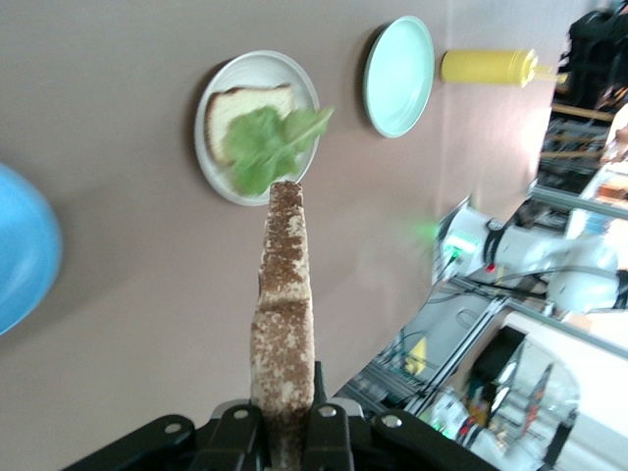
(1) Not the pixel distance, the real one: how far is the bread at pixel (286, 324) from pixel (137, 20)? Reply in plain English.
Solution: Straight line: 0.401 m.
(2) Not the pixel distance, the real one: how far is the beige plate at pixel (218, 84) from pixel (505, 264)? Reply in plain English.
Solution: Straight line: 0.861 m.
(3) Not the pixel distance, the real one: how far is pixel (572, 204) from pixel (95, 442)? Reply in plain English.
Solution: Straight line: 1.683 m.
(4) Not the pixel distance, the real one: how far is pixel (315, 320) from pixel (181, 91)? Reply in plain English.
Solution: Straight line: 0.504 m.
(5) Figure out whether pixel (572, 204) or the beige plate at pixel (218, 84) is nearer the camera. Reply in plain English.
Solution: That's the beige plate at pixel (218, 84).
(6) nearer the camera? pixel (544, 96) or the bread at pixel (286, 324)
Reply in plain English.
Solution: Should be the bread at pixel (286, 324).
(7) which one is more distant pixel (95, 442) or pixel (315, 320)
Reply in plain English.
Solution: Pixel (315, 320) is farther.
